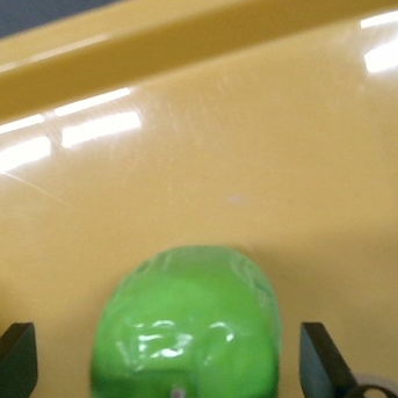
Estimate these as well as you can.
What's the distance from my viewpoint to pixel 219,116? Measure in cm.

19.5 centimetres

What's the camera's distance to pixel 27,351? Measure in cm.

14.6 centimetres

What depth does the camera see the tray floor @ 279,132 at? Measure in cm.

19.3 centimetres

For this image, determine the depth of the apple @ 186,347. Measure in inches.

5.1 inches

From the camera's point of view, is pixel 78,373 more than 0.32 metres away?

No

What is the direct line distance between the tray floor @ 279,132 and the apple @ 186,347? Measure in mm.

103 millimetres

